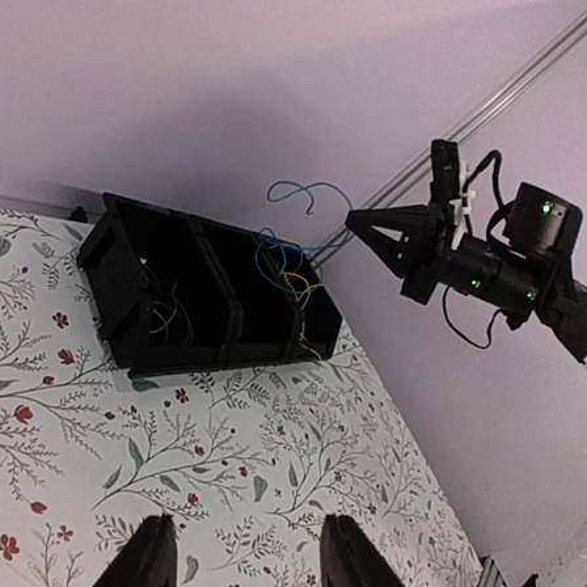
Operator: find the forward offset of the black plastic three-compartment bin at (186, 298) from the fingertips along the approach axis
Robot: Approximately 380 mm.
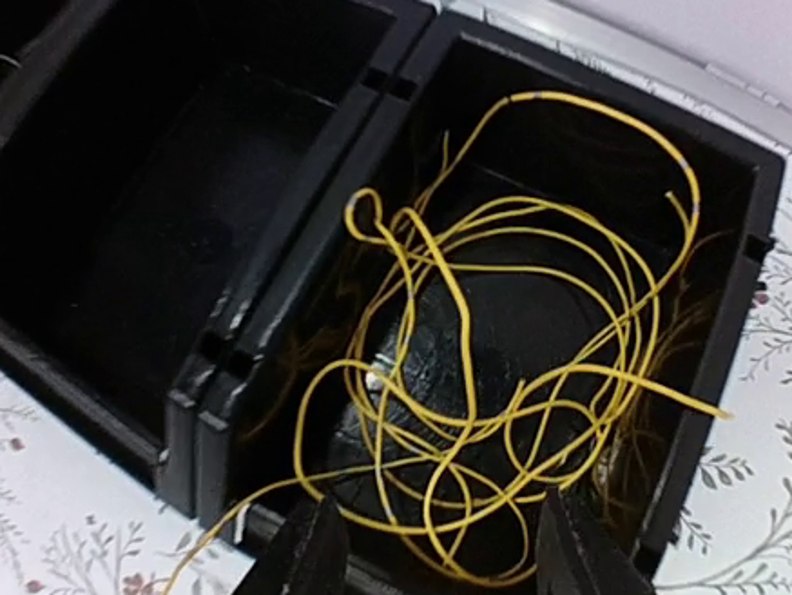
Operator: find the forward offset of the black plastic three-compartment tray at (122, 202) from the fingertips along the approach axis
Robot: Approximately 163 mm.
